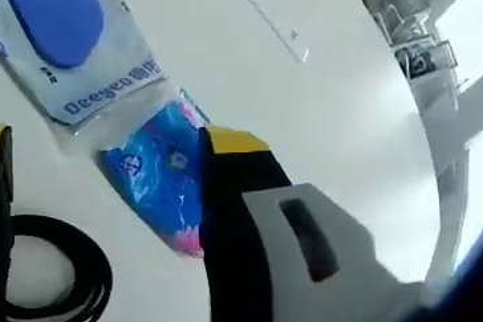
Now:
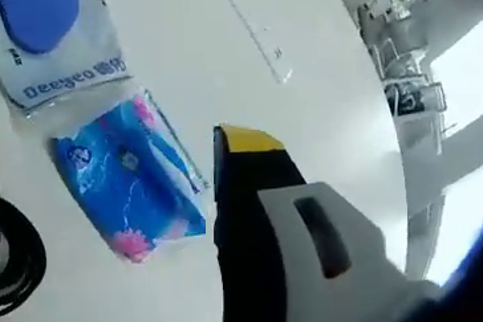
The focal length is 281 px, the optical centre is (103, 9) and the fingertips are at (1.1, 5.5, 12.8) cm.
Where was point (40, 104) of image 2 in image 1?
[85, 119]
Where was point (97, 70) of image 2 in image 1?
[133, 77]
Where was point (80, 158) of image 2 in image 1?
[131, 165]
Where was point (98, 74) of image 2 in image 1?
[135, 80]
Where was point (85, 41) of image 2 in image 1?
[115, 49]
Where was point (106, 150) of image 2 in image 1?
[155, 153]
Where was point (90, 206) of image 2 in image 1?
[147, 211]
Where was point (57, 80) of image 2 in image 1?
[96, 92]
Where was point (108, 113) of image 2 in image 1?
[153, 117]
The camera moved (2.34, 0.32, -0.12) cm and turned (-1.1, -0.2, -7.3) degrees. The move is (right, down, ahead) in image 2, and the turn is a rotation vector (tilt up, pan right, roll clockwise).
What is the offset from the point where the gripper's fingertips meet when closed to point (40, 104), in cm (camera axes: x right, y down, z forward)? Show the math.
In image 1: (85, 119)
Lens distortion: small
Corrected for the turn = (85, 119) rotated by (1.1, 0.2, 7.3) degrees = (73, 110)
Disparity in x = 73 - 40 = 33 px
Pixels from centre = 73 - 103 = -30 px
Depth = (focal length * move right - pixels from centre * move ahead) / disparity = (281 * 2.34 - (-30) * (-0.12)) / 33 = (657.54 - 3.6) / 33 = 653.94 / 33 = 19.8 cm
Right of the camera: about -4.7 cm
Down from the camera: about 7.1 cm
From the fingertips = (right, down, depth) - fingertips = (-4.7, 7.1, 19.8) - (1.1, 5.5, 12.8) = (-5.8, 1.6, 7.0) cm
Between the fingers? no
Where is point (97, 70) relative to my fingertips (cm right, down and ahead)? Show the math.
In image 1: (133, 77)
Lens distortion: small
Corrected for the turn = (133, 77) rotated by (1.1, 0.2, 7.3) degrees = (125, 75)
Disparity in x = 125 - 97 = 28 px
Pixels from centre = 125 - 103 = 22 px
Depth = (focal length * move right - pixels from centre * move ahead) / disparity = (281 * 2.34 - 22 * (-0.12)) / 28 = (657.54 - (-2.64)) / 28 = 660.18 / 28 = 23.6 cm
Right of the camera: about -0.5 cm
Down from the camera: about 5.3 cm
From the fingertips = (right, down, depth) - fingertips = (-0.5, 5.3, 23.6) - (1.1, 5.5, 12.8) = (-1.6, -0.2, 10.8) cm
Between the fingers? no
